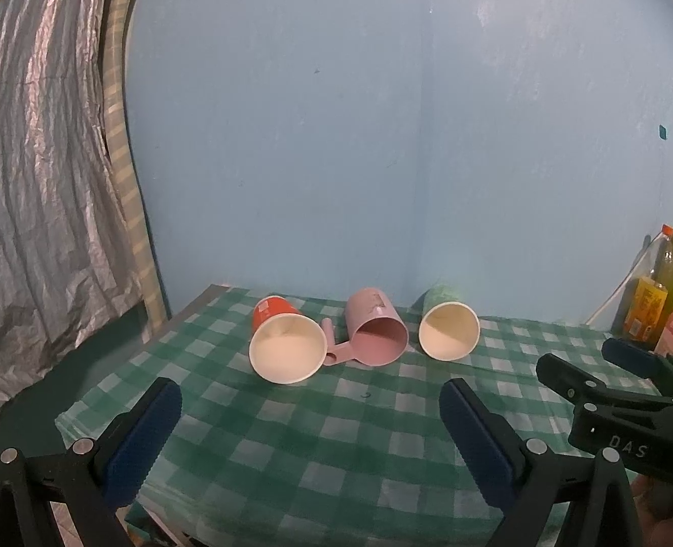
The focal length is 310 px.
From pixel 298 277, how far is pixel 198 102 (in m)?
0.377

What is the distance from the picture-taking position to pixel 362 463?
253 mm

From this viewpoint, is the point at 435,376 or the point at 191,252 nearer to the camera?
the point at 435,376

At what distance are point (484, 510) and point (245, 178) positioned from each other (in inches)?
22.37

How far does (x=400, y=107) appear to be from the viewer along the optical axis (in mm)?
434

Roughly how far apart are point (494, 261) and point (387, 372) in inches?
11.34

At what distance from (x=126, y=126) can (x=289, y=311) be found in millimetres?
527

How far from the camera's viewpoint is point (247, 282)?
577mm

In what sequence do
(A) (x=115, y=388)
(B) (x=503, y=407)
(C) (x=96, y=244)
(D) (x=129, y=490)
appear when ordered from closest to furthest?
(D) (x=129, y=490)
(A) (x=115, y=388)
(B) (x=503, y=407)
(C) (x=96, y=244)

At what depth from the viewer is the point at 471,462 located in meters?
0.077

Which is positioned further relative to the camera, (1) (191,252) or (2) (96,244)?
(1) (191,252)

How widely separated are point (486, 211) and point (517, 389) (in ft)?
0.937

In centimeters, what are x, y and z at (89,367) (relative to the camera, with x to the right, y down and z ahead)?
(-52.1, 19.5, 48.5)

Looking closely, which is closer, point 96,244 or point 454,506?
point 454,506

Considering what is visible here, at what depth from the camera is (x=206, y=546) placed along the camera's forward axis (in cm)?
17.4

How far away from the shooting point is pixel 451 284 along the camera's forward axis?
0.530m

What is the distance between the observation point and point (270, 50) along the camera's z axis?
0.417 meters

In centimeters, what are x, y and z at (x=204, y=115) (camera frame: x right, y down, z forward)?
(-22.8, -28.6, 47.0)

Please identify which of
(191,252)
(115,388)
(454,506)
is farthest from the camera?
(191,252)

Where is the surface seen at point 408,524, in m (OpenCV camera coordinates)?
(0.065, 0.205, 0.191)

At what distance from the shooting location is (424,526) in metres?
0.188

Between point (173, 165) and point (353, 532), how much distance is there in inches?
24.41

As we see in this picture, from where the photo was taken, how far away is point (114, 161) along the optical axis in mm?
445
